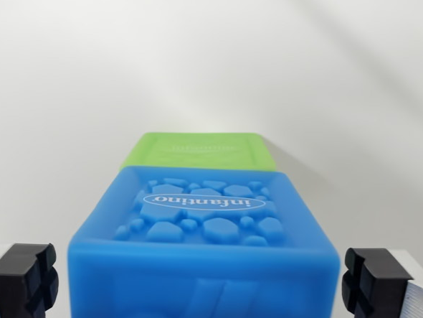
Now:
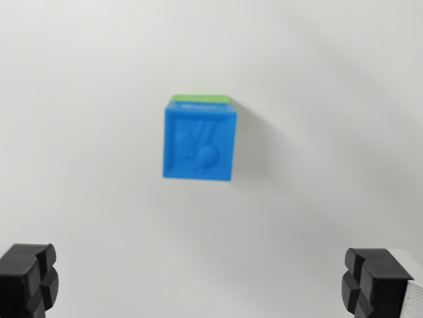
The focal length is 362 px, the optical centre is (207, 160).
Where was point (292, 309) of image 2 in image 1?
out of view
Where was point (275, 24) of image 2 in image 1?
out of view
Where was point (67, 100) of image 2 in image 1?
out of view
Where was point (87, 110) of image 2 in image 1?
out of view
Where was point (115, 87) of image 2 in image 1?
[12, 119]
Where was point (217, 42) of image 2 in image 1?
[242, 16]
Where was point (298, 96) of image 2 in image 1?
[419, 137]
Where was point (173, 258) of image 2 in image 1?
out of view
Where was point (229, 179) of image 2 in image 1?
out of view
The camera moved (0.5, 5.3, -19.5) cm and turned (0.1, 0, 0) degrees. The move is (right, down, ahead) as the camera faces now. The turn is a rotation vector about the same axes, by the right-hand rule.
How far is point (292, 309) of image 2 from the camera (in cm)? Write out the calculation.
Same point in image 1: out of view, so can't triangulate
Depth ≈ 42.7 cm
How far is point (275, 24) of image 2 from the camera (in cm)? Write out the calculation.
Same point in image 1: out of view, so can't triangulate
Depth ≈ 34.0 cm
